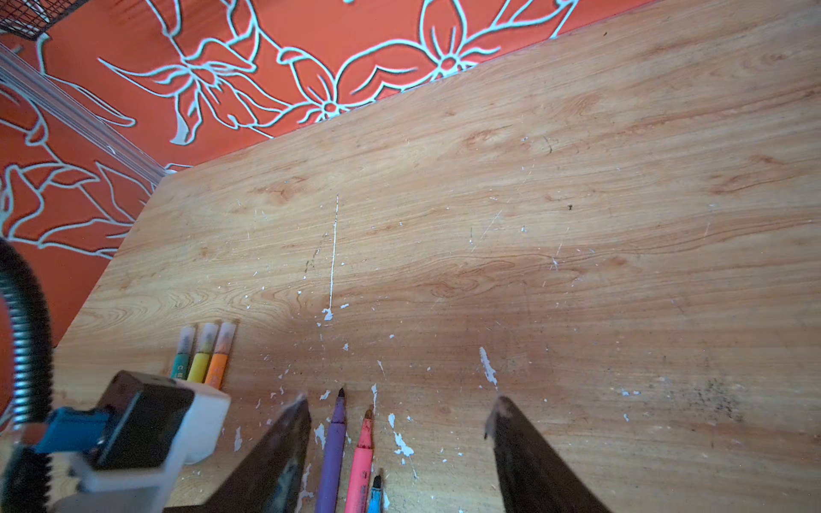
Comparing closeness to the camera, which of these claims is a mistake: the yellow pen at column 209, row 330 is nearer or the purple pen at column 332, row 464 is nearer? -> the yellow pen is nearer
To make more packing room between the gripper and the yellow pen at column 209, row 330, which direction should the yellow pen at column 209, row 330 be pushed, as seen from the camera, right or left? -> left
If y increases upward from the bottom of the image, is the y of the pink pen at column 363, row 455 minus the y of the yellow pen at column 209, row 330 positive or negative? -> negative
Is pulling the yellow pen at column 209, row 330 to the right in the photo a way to move it away from the pink pen at column 363, row 455? -> no
In 'the purple pen at column 332, row 464 is ___ the camera than the yellow pen at column 209, row 330', which phrase, farther from or closer to, would make the sentence wrong? -> farther from
